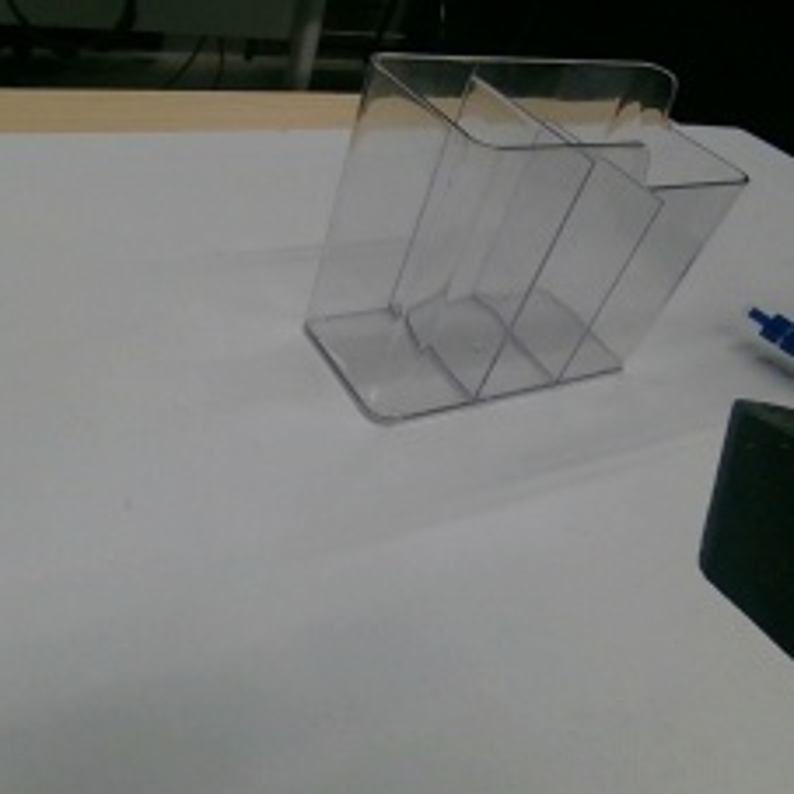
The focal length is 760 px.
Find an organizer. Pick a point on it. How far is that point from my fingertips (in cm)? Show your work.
Where the fingertips would meet: pixel (358, 433), depth: about 11.2 cm
Organizer: pixel (529, 211), depth: about 21.4 cm
Ahead = object depth - fingertip depth = 21.4 - 11.2 = 10.2 cm
Right of the fingertips: about 5.8 cm
Down from the fingertips: about -6.1 cm
Straight-line distance = sqrt(ahead^2 + right^2 + down^2) = sqrt(10.2^2 + 5.8^2 + (-6.1)^2) = 13.2 cm
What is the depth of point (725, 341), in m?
0.349
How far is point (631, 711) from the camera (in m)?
0.202
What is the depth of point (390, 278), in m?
0.241
